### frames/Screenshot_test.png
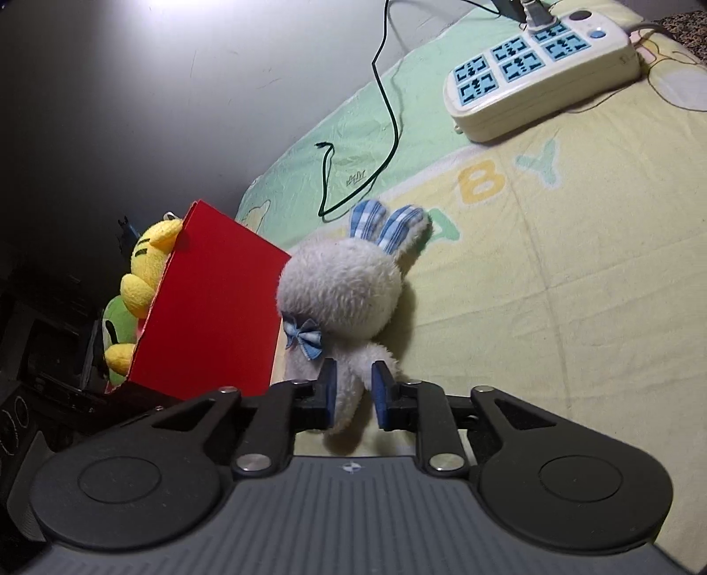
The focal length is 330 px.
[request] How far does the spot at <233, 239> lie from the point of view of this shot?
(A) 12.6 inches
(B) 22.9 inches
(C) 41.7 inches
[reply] (A) 12.6 inches
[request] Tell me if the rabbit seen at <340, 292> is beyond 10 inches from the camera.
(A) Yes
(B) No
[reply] (B) No
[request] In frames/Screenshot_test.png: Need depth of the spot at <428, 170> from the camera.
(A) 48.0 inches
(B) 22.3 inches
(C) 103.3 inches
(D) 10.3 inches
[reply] (D) 10.3 inches
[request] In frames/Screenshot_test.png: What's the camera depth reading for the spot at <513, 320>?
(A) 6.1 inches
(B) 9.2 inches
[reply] (A) 6.1 inches
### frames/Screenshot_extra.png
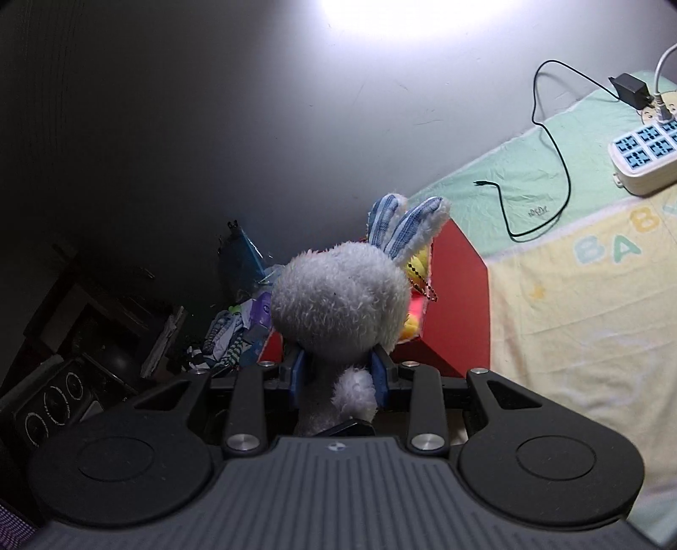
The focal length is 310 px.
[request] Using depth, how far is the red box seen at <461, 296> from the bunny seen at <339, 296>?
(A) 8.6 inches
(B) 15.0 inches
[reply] (A) 8.6 inches
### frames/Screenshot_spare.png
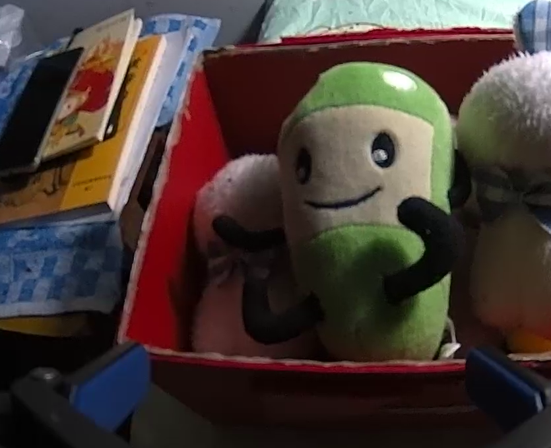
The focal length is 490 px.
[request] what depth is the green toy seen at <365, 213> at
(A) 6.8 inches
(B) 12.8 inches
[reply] (A) 6.8 inches
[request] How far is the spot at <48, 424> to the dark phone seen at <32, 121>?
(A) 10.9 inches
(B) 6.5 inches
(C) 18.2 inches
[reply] (C) 18.2 inches
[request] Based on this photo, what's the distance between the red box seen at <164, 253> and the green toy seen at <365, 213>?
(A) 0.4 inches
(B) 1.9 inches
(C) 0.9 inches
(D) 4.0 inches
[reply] (D) 4.0 inches
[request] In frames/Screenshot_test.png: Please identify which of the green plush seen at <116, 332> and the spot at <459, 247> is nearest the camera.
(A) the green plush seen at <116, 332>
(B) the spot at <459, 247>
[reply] (B) the spot at <459, 247>
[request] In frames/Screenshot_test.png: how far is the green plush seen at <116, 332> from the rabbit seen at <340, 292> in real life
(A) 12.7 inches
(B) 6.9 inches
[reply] (A) 12.7 inches
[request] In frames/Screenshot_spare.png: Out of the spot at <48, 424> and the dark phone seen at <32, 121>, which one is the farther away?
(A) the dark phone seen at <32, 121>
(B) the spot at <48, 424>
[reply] (A) the dark phone seen at <32, 121>
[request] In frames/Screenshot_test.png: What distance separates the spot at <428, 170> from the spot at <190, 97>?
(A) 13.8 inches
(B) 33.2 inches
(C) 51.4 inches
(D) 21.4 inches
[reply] (D) 21.4 inches
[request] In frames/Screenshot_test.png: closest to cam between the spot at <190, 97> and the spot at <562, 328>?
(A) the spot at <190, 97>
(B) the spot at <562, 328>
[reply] (B) the spot at <562, 328>
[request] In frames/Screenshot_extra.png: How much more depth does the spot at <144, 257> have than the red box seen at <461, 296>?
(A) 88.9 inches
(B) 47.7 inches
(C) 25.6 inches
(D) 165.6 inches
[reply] (B) 47.7 inches
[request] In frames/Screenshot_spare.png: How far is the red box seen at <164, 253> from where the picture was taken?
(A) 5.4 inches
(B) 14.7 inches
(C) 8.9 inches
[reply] (C) 8.9 inches
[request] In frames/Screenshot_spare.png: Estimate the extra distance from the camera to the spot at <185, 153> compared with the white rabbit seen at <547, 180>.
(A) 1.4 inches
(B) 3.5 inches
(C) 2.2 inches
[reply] (B) 3.5 inches
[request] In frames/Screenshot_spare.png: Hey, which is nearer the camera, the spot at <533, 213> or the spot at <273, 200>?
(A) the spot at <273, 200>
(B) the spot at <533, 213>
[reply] (B) the spot at <533, 213>
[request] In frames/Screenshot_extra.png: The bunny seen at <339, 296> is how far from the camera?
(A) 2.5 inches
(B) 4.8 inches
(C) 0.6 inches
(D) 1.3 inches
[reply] (B) 4.8 inches
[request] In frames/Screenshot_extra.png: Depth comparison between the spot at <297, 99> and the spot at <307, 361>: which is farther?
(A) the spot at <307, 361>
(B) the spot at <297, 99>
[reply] (B) the spot at <297, 99>
